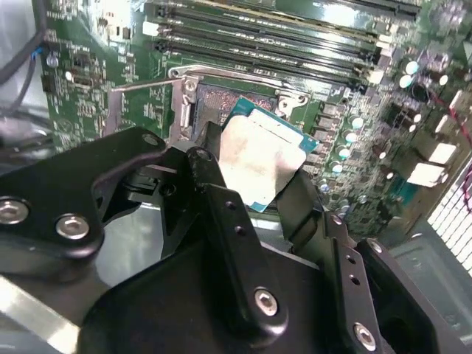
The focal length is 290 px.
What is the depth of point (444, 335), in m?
0.084
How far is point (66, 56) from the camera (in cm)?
20.6
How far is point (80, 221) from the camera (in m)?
0.064
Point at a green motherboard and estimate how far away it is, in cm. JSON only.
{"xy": [369, 75], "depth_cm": 19.2}
